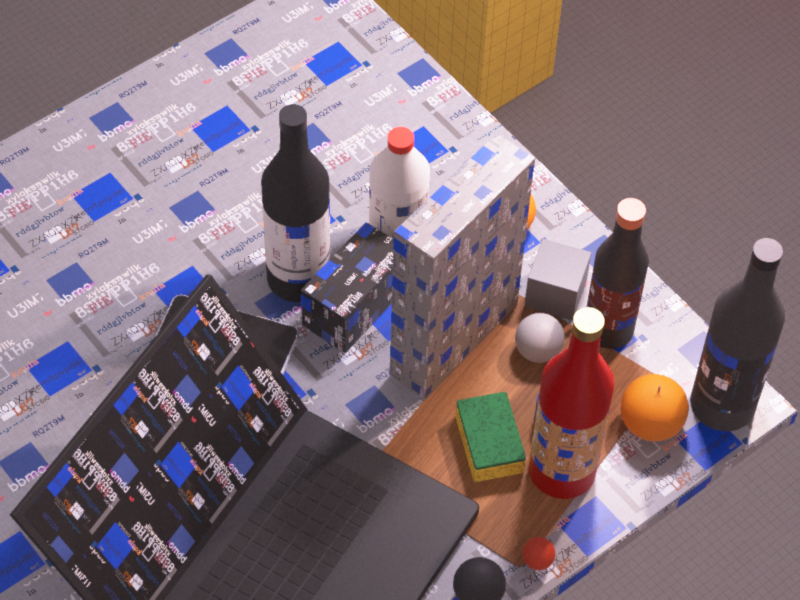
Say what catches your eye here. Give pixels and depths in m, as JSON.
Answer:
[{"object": "box", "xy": [459, 265], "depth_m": 2.156}]

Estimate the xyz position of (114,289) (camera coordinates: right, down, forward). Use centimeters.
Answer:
(-33.7, -1.2, 239.4)

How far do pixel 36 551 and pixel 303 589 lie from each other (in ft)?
0.969

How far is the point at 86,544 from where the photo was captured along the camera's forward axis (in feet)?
6.816

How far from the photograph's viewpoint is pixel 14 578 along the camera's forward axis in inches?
85.88

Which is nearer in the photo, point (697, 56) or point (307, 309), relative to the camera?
point (307, 309)

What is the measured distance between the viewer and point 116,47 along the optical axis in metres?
3.724

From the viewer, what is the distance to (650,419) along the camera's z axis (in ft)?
7.348

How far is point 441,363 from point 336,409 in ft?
0.432

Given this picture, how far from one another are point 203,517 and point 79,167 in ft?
1.753

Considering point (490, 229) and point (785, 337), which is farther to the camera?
point (785, 337)

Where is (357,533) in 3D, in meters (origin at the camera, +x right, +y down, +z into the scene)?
(-0.046, 0.253, 2.203)

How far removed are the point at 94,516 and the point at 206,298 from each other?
26.5cm

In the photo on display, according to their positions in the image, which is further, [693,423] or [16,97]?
[16,97]

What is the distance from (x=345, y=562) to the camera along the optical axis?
2.184 m

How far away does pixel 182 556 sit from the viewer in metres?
2.169

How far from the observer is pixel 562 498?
2246mm

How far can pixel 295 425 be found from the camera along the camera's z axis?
2279 millimetres
